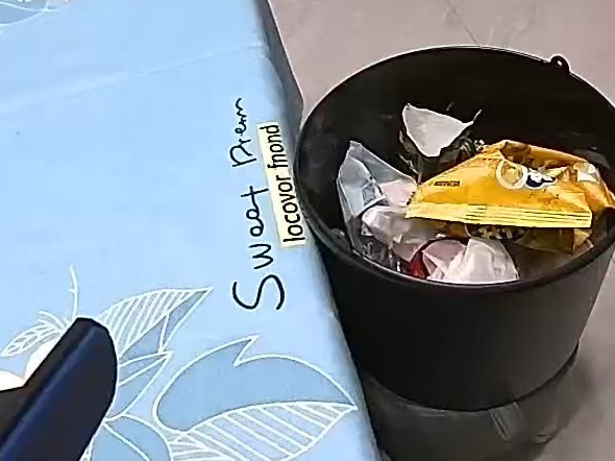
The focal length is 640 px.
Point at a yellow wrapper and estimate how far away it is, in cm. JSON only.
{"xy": [513, 195], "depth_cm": 37.3}
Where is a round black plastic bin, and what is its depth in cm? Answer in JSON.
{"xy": [469, 294], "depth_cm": 32.9}
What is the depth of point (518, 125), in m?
0.49
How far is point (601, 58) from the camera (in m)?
1.13
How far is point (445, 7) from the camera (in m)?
1.27
